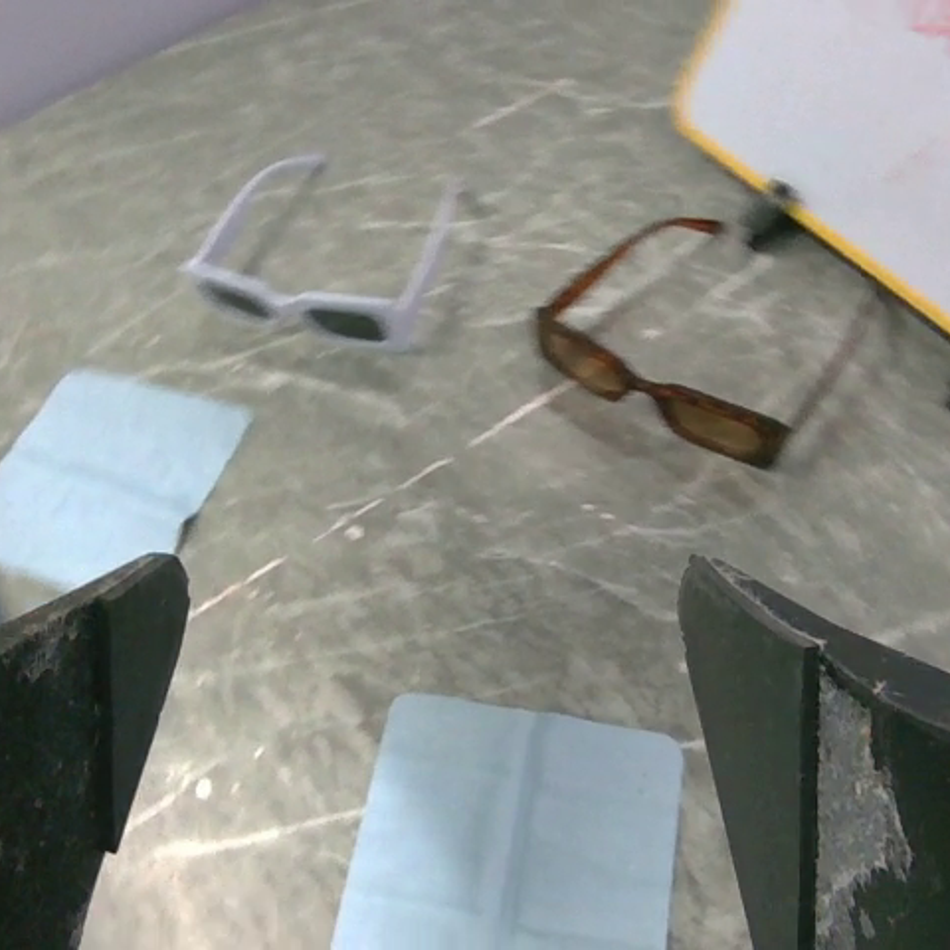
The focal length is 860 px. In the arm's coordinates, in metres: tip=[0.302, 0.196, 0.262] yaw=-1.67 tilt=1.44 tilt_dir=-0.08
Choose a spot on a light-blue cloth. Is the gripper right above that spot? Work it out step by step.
Light-blue cloth: at (515, 840)
Spot straight below the gripper: (538, 840)
Error right in the picture ≈ -0.009 m
Error up in the picture ≈ 0.000 m
Picture right, in the arm's axes = (cos(yaw), sin(yaw)) = (cos(-1.67), sin(-1.67)) = (-0.099, -0.995)
Picture up, in the arm's axes = (-sin(yaw), cos(yaw)) = (0.995, -0.099)
Move = error right · picture right + error up · picture up = -0.009 · (-0.099, -0.995) + 0.000 · (0.995, -0.099) = (0.001, 0.009) m
Target = tip + move = (0.302, 0.196) + (0.001, 0.009) = (0.303, 0.205) m
Distance to move = √(0.001² + 0.009²) = 0.009 m
Lined up (within 0.02 m)? 0.009 < 0.02, so yes
